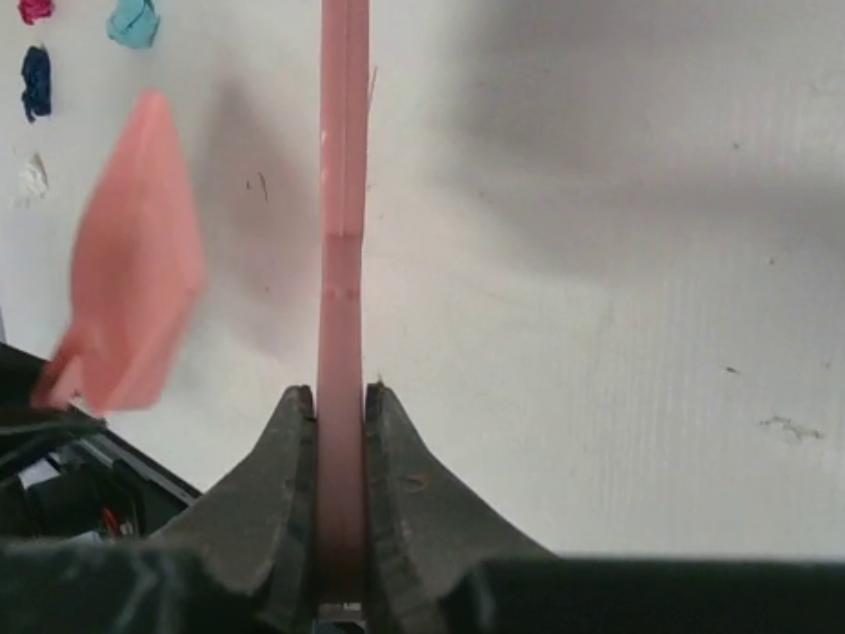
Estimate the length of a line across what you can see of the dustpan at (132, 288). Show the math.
Actual size ≈ 15.3 cm
Edges: (99, 413), (175, 129)
Apparent size = √((175 - 99)² + (413 - 129)²) = 294 px
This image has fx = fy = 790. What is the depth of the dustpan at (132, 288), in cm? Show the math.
Depth = focal length × actual size / apparent size = 790 × 15.3 / 294 = 41.1 cm
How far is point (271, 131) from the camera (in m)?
0.42
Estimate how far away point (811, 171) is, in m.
0.22
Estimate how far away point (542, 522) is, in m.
0.33
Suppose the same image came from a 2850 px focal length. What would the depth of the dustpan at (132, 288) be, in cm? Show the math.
Depth = focal length × actual size / apparent size = 2850 × 15.3 / 294 = 148.3 cm
